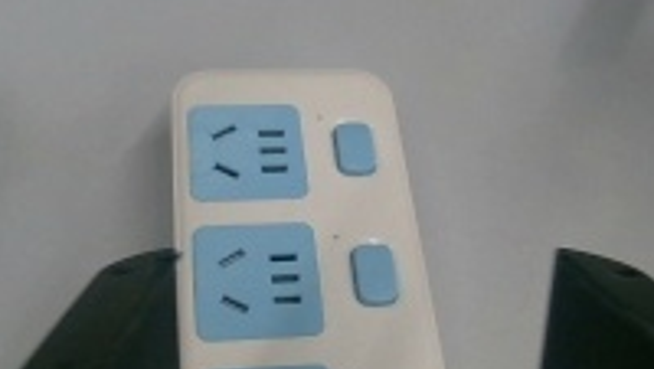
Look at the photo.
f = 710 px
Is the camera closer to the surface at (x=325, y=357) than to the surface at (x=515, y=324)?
yes
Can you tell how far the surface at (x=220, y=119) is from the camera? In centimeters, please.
The distance between the camera and the surface at (x=220, y=119) comes out to 21.9 cm.
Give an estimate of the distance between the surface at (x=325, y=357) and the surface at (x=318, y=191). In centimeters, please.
The 3D distance between the surface at (x=325, y=357) and the surface at (x=318, y=191) comes to 5.1 cm.
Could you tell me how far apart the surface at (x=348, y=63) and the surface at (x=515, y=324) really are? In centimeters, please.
Between the surface at (x=348, y=63) and the surface at (x=515, y=324), the distance is 11.5 cm.
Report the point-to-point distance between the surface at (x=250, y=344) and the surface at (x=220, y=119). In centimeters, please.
The estimated distance from the surface at (x=220, y=119) to the surface at (x=250, y=344) is 7.3 cm.
